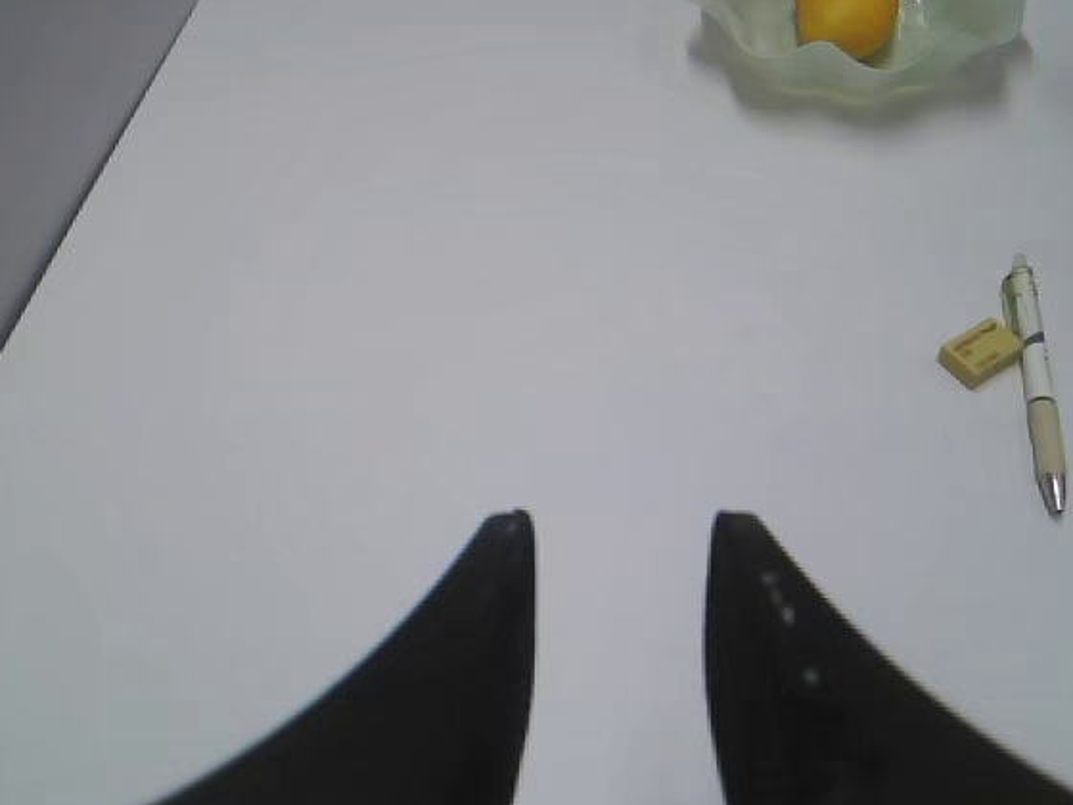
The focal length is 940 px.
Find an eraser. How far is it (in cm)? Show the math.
Position in the image: (983, 351)
Opposite edges: (951, 371), (1012, 332)
Apparent size = sqrt((1012 - 951)^2 + (371 - 332)^2) = 72 px
True size: about 3.4 cm
Depth = focal length * true size / apparent size = 940 * 3.4 / 72 = 44.4 cm
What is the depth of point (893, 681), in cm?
8.1
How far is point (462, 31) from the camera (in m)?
0.64
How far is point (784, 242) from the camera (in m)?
0.50
